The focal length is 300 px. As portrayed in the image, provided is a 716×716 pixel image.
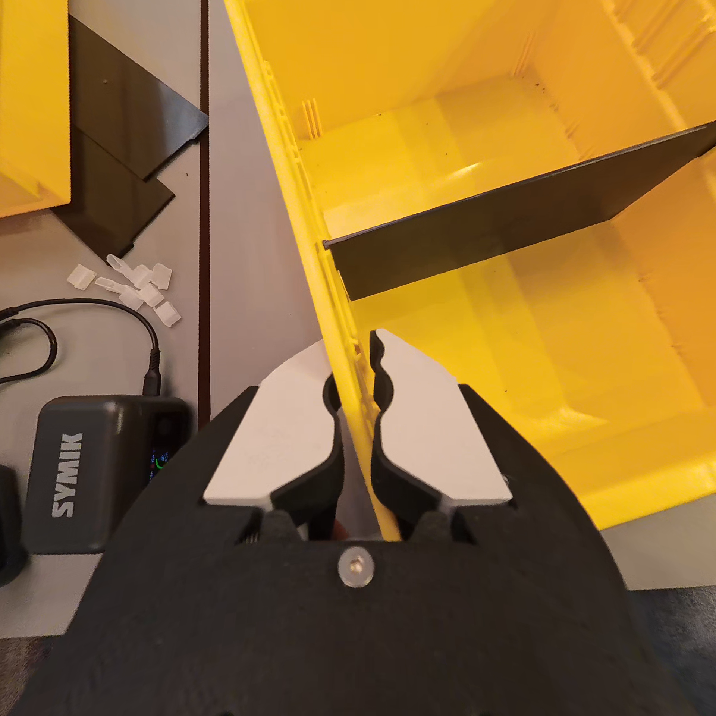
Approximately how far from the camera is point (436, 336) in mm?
189

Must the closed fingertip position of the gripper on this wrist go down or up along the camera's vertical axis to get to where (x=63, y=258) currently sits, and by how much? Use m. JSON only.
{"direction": "up", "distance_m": 0.065}

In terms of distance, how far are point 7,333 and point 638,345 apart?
1.418ft

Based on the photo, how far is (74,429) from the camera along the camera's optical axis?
0.148 metres

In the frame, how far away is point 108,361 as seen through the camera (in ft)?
0.706

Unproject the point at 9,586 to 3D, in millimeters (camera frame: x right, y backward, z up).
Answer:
(-223, -192, -146)

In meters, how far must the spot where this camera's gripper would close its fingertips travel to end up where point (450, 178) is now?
0.144

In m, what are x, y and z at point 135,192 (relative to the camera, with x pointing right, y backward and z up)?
(-0.174, -0.234, 0.129)

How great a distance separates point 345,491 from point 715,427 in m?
0.199

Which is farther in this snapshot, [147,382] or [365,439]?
[147,382]

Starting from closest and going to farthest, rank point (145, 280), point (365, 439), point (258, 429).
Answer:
1. point (258, 429)
2. point (365, 439)
3. point (145, 280)

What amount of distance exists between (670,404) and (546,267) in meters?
0.108

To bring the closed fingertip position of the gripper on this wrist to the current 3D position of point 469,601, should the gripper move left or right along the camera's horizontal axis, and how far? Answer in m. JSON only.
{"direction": "right", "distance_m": 0.016}

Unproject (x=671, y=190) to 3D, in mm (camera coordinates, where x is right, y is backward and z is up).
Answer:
(170, -163, 91)

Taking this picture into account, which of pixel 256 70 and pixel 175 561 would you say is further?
pixel 256 70

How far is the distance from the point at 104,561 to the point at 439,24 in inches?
11.03

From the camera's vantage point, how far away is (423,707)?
0.036 meters

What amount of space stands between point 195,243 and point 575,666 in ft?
0.897

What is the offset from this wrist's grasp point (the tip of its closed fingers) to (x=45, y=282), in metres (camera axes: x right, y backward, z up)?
(-0.236, -0.084, 0.046)

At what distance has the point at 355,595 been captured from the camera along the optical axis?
0.046 m

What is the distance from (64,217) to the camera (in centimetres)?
23.3

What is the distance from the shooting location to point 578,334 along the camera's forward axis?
0.612 ft

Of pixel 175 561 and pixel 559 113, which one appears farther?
pixel 559 113

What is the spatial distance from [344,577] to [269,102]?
15.2 centimetres

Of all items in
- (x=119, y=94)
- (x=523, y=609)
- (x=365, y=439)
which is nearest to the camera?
(x=523, y=609)

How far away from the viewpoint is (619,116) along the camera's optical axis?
0.575ft

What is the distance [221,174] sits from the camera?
222 millimetres
